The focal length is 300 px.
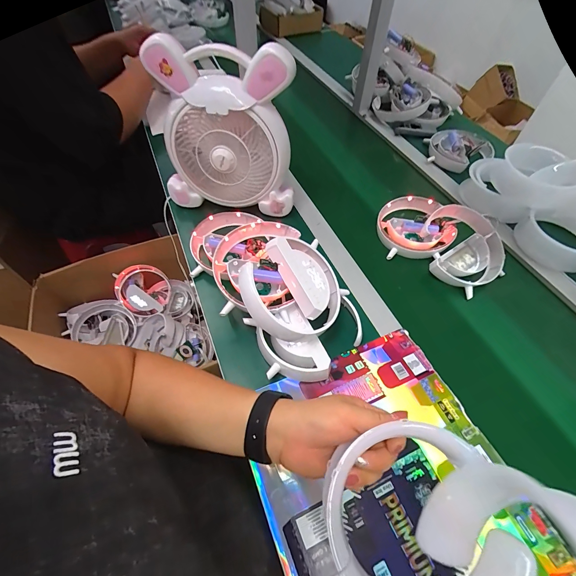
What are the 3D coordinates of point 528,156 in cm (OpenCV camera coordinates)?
(47.6, -25.9, 59.1)

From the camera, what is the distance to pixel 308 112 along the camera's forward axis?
29.69 inches

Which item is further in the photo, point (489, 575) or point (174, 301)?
point (174, 301)

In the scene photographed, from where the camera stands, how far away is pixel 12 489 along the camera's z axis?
151mm

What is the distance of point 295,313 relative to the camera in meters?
0.462

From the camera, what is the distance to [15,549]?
144 mm

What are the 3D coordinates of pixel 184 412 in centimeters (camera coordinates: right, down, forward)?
(-11.0, 13.1, 31.5)

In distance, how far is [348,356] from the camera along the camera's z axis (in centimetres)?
45.5

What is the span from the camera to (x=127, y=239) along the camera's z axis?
117.2cm

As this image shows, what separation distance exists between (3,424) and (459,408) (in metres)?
0.468

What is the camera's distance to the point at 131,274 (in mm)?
1008

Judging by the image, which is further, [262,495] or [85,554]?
[262,495]

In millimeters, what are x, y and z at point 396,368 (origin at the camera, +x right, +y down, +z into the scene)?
(160, 118, 441)

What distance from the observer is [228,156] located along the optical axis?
20.10 inches

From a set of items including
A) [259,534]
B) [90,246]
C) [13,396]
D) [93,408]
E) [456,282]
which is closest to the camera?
[13,396]

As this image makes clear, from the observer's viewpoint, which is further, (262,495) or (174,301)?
(174,301)

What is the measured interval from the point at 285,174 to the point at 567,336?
0.670 m

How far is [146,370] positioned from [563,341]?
797mm

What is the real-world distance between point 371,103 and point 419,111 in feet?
0.438

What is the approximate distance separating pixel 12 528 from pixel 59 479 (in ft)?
0.082

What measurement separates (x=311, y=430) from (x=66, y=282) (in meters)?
1.010

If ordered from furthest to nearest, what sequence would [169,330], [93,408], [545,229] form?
[169,330] > [545,229] > [93,408]

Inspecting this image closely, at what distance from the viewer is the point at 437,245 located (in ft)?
1.894
